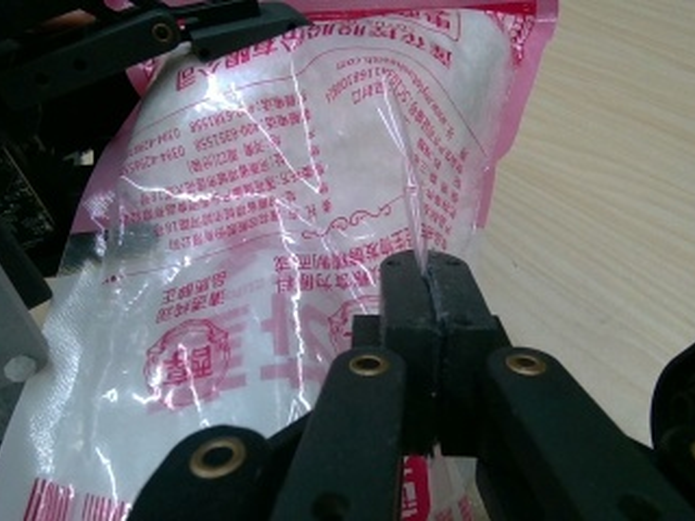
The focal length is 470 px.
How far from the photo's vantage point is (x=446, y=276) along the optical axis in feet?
0.304

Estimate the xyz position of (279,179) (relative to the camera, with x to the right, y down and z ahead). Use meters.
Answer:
(-0.020, -0.024, 0.138)

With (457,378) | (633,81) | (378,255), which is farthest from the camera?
(633,81)

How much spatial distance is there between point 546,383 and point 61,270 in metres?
0.133

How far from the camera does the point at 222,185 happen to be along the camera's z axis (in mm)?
139

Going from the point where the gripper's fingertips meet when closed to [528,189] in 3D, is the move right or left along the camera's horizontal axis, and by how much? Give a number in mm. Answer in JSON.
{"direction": "right", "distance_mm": 102}

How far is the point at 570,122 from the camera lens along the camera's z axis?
0.328 metres

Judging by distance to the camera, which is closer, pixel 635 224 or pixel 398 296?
pixel 398 296

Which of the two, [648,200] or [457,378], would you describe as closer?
[457,378]

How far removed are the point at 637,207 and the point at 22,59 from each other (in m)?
0.297

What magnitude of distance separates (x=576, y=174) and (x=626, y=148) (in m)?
0.040

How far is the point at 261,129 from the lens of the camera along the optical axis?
139mm

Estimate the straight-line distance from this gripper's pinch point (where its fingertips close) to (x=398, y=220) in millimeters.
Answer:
26

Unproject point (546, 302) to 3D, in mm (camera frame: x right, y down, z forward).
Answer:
(108, 23, 250)

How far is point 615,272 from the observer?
0.820 feet

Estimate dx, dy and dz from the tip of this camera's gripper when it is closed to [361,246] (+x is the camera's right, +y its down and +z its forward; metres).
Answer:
(-0.012, -0.010, 0.019)

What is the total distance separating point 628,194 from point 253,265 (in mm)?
252

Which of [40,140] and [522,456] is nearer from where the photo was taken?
[522,456]

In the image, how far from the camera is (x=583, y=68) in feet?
1.184

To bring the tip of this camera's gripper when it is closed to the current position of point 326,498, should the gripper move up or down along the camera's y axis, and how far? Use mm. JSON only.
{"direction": "down", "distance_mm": 19}

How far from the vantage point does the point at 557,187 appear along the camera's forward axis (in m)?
0.296

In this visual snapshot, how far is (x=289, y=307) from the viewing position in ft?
0.384

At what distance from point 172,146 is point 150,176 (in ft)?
0.036

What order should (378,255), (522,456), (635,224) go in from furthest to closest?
(635,224) → (378,255) → (522,456)

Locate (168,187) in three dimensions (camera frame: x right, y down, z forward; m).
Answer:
(-0.052, -0.021, 0.141)

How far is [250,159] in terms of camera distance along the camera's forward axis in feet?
0.457

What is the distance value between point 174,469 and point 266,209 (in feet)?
0.294
